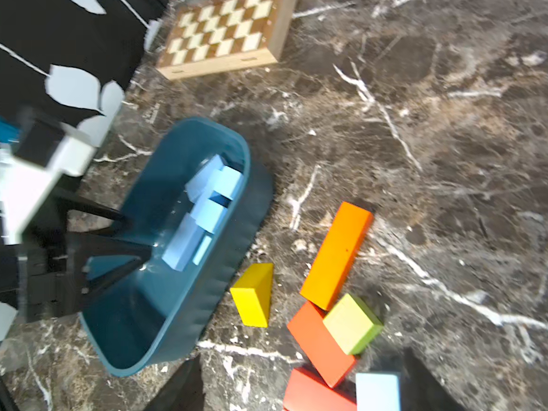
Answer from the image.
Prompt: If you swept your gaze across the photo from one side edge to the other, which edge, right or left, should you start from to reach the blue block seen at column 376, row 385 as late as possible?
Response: Left

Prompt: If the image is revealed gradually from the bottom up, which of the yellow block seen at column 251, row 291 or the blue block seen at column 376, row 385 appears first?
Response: The blue block

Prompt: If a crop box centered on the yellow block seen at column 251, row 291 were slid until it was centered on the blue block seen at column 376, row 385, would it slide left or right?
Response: Right

